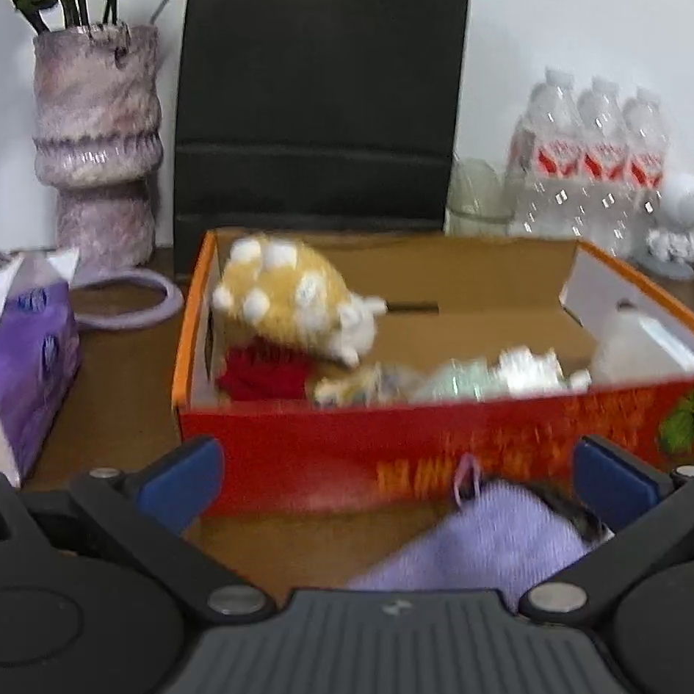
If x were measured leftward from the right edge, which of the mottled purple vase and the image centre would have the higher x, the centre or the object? the object
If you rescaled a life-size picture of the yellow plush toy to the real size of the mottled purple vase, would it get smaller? no
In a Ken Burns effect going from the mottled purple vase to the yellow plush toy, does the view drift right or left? right
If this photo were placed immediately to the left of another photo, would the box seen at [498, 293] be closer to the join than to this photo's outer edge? yes
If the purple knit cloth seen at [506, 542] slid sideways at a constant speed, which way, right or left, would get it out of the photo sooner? right
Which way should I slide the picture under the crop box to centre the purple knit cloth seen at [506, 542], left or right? left
